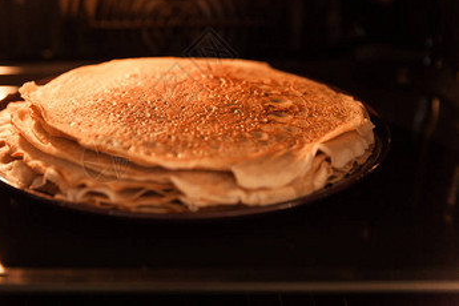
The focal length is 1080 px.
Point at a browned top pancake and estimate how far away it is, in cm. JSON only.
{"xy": [192, 111], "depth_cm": 69.1}
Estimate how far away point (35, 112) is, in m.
0.692
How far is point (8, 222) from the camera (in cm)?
64.3
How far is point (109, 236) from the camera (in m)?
0.629
